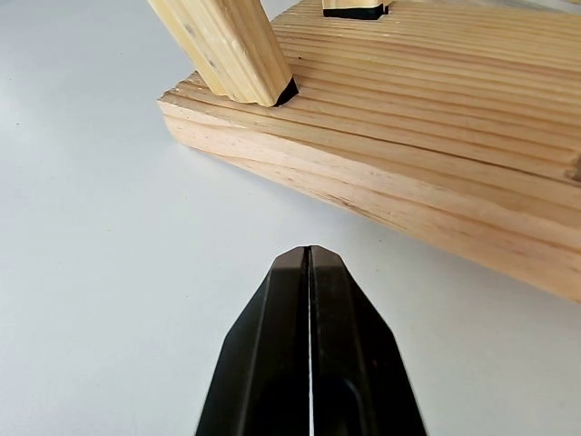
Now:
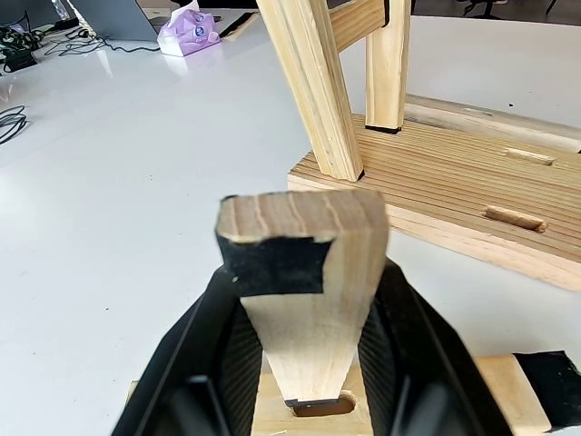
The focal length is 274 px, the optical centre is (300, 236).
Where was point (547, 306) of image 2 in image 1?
out of view
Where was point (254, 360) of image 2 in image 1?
on the gripper
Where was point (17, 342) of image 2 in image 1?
out of view
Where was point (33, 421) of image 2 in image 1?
out of view
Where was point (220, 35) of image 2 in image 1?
out of view
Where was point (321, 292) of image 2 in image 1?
moved
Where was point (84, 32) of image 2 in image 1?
out of view
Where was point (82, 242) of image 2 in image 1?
out of view
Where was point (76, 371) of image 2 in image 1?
out of view
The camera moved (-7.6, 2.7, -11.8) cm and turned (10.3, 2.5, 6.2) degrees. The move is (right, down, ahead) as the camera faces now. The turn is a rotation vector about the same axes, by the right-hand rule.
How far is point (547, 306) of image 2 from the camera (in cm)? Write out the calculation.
Same point in image 1: out of view, so can't triangulate
Depth by eye ≈ 16.9 cm
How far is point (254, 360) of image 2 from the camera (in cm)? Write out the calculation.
Same point in image 1: it moves with the camera, so can't triangulate
Depth by eye ≈ 7.2 cm
